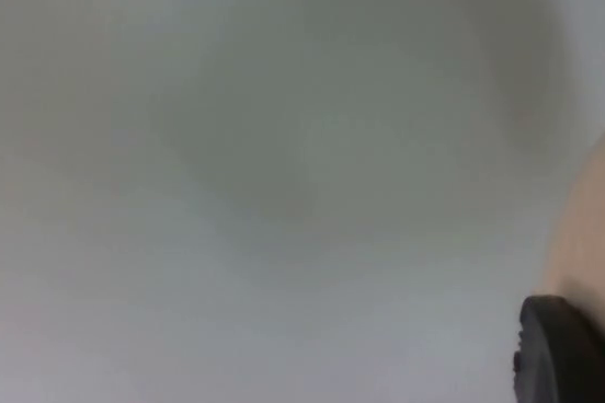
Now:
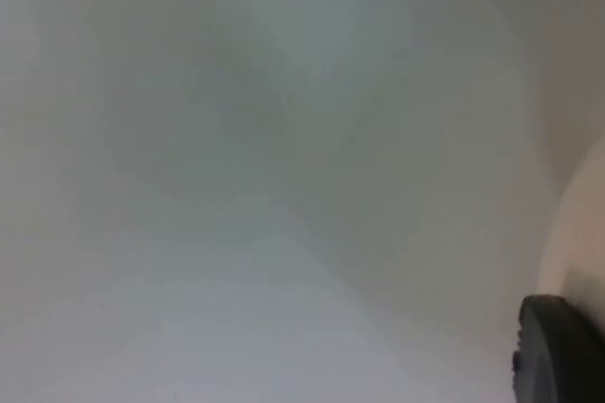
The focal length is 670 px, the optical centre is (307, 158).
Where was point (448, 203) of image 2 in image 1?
[513, 238]
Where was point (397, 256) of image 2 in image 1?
[466, 276]
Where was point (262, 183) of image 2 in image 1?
[375, 197]
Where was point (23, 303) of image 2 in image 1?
[144, 269]
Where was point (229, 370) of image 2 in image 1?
[311, 355]
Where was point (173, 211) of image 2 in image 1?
[297, 208]
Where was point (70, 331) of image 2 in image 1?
[181, 300]
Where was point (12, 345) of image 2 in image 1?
[123, 306]
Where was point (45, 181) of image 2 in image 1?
[193, 161]
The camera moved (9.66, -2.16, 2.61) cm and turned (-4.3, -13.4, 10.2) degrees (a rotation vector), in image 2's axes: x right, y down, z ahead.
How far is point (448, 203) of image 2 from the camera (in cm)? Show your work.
In image 1: (513, 238)
Lens distortion: small
Without the rotation = (513, 238) rotated by (4.3, 13.4, -10.2) degrees = (707, 137)
Parallax in x = 707 - 448 = 259 px
Pixels from centre = 707 - 307 = 400 px
Depth = (focal length * move right - pixels from centre * move ahead) / parallax = (670 * 9.66 - 400 * 2.61) / 259 = (6472.2 - 1044) / 259 = 5428.2 / 259 = 21.0 cm
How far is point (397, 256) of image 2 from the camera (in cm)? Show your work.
In image 1: (466, 276)
Lens distortion: small
Without the rotation = (466, 276) rotated by (4.3, 13.4, -10.2) degrees = (658, 186)
Parallax in x = 658 - 397 = 261 px
Pixels from centre = 658 - 307 = 351 px
Depth = (focal length * move right - pixels from centre * move ahead) / parallax = (670 * 9.66 - 351 * 2.61) / 261 = (6472.2 - 916.11) / 261 = 5556.09 / 261 = 21.3 cm
